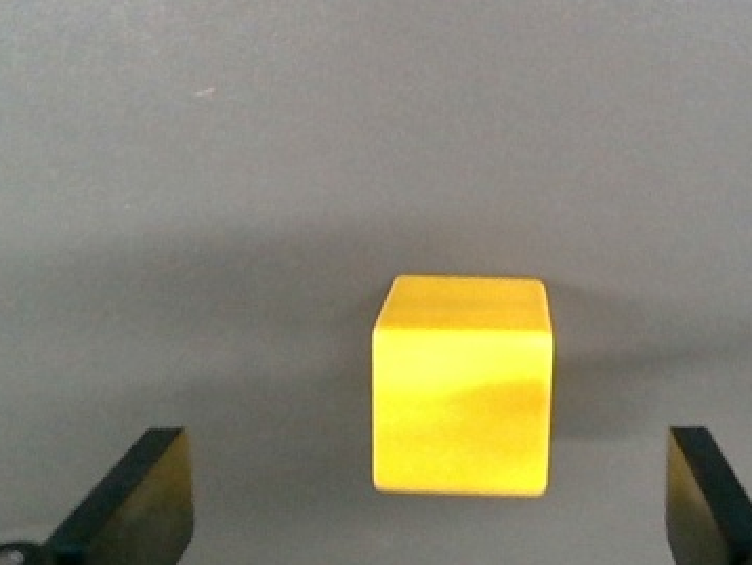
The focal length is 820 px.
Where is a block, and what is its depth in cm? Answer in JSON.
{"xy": [461, 383], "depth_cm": 22.3}
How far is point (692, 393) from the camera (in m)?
0.28
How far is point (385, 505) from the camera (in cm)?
28.6
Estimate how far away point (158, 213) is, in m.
0.27
